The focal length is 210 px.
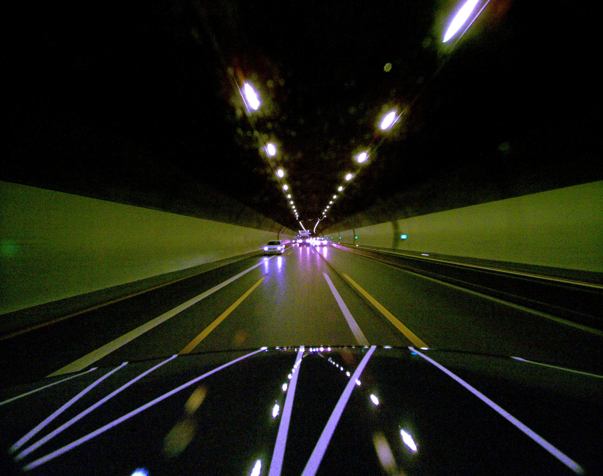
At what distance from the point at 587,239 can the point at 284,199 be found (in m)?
25.7

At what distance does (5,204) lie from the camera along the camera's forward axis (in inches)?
190

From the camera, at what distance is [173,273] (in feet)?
35.3

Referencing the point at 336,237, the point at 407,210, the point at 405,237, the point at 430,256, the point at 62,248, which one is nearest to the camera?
the point at 62,248

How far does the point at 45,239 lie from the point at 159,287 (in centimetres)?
317

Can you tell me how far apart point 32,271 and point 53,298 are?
0.84 metres

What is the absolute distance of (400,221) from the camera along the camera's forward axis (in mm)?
21566

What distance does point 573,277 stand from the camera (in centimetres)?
707

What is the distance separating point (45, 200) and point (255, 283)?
20.2 feet

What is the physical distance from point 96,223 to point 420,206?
63.0 feet

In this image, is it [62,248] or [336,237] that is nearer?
[62,248]

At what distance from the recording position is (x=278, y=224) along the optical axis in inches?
1738

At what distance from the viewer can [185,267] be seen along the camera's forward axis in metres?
11.9

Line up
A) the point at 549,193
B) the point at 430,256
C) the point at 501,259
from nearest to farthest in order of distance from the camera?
the point at 549,193, the point at 501,259, the point at 430,256

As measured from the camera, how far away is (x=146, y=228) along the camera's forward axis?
9.27m

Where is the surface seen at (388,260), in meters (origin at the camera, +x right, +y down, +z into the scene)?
(4.61, 1.09, 11.40)

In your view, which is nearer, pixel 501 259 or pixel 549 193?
pixel 549 193

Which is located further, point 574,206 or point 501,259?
point 501,259

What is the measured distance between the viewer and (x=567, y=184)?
25.0 ft

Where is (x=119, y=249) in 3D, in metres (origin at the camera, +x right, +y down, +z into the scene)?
(-6.89, 0.32, 7.95)

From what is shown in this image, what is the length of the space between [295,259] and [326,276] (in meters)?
7.65

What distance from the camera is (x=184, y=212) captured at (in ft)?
38.3

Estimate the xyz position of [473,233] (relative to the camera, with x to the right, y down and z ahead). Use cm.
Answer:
(998, -39, 1240)
